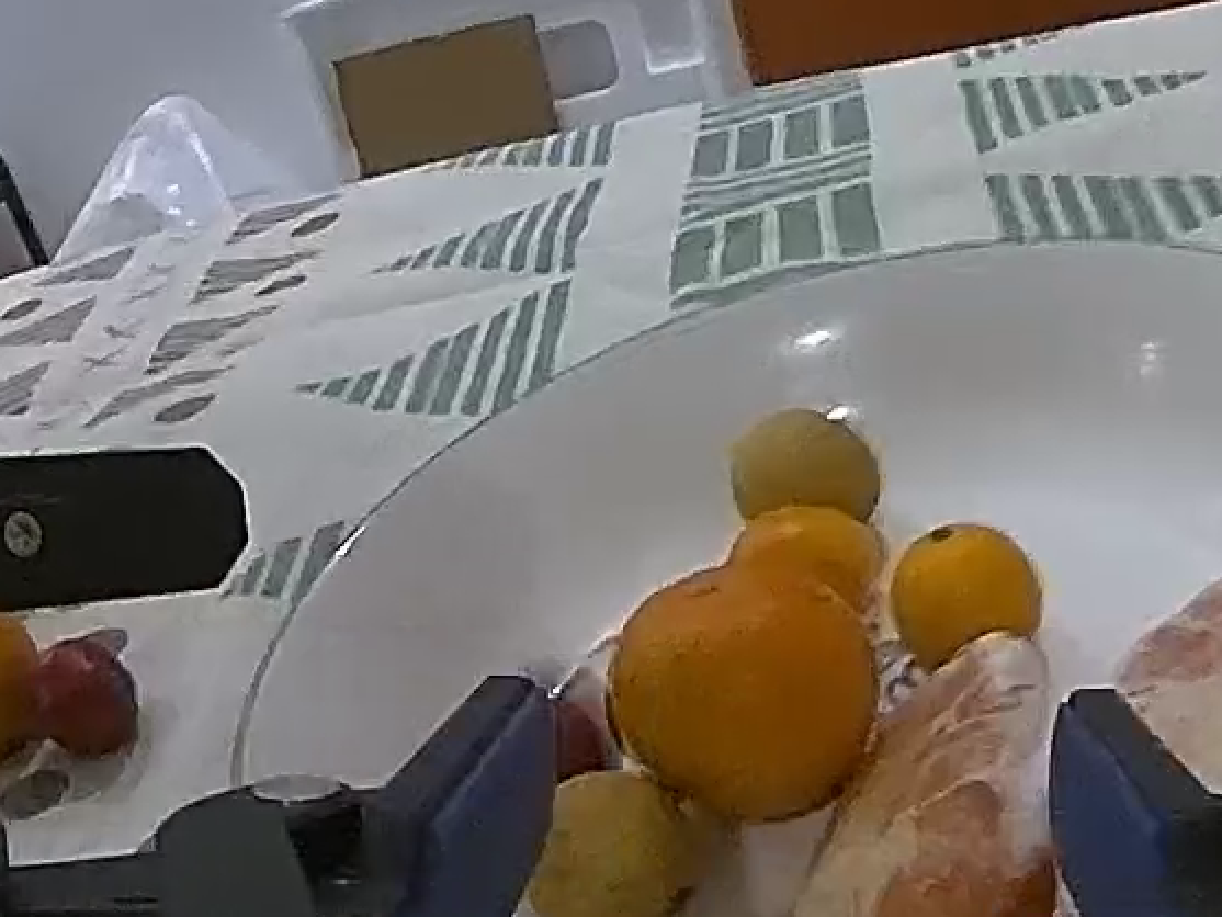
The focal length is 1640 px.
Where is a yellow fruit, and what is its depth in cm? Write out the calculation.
Pixel: (740, 674)
Endpoints: (611, 694), (874, 694)
Size in pixels = 874 - 611 = 263 px
Real size ≈ 4.2 cm
Distance = focal length × real size / size in pixels = 1640 × 4.2 / 263 = 26.2 cm
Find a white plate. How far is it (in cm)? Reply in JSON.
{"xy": [1155, 415], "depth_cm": 30.1}
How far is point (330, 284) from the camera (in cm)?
51.4
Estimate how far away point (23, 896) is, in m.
0.08
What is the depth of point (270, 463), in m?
0.40
